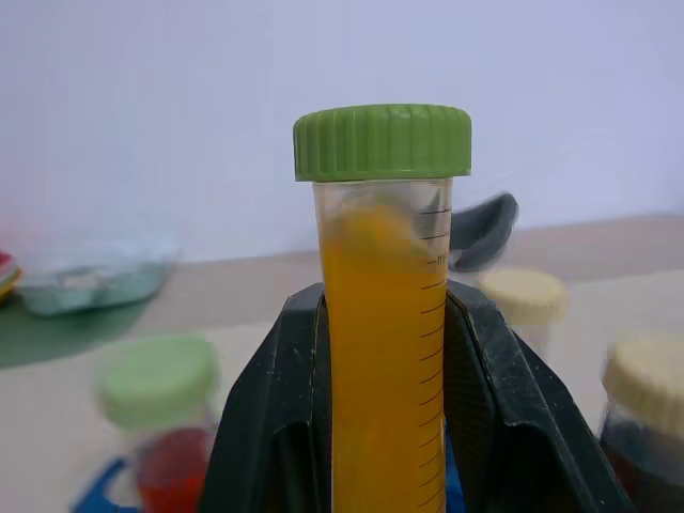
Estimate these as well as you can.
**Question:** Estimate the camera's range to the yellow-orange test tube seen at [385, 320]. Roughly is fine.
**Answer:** It's about 0.08 meters away.

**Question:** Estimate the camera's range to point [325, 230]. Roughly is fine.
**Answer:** It's about 0.08 meters away.

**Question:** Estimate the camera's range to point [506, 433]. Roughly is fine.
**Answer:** It's about 0.06 meters away.

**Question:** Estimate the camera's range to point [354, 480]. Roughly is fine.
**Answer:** It's about 0.09 meters away.

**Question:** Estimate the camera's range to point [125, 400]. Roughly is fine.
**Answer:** It's about 0.14 meters away.

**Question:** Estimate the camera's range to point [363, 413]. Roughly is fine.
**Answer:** It's about 0.08 meters away.

